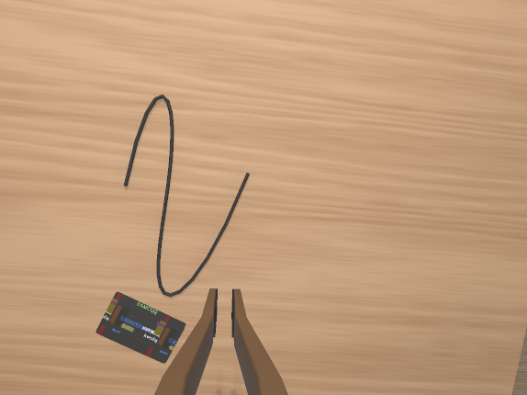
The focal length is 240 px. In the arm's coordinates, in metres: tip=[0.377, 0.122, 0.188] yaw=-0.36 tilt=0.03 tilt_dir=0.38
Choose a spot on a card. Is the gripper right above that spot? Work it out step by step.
Card: pixel (140, 327)
Going straight down, the gripper lands at: (223, 248)
Error right in the picture: about -0.090 m
Error up in the picture: about -0.092 m
Picture right, in the arm's axes = (cos(yaw), sin(yaw)) = (cos(-0.36), sin(-0.36)) = (0.936, -0.352)
Picture up, in the arm's axes = (-sin(yaw), cos(yaw)) = (0.352, 0.936)
Move = error right * picture right + error up * picture up = -0.090 * (0.936, -0.352) + (-0.092) * (0.352, 0.936) = (-0.117, -0.054) m
Target = tip + move = (0.377, 0.122) + (-0.117, -0.054) = (0.260, 0.068) m
Distance to move = sqrt((-0.117)^2 + (-0.054)^2) = 0.129 m
Lined up (within 0.02 m)? 0.129 >= 0.02, so no
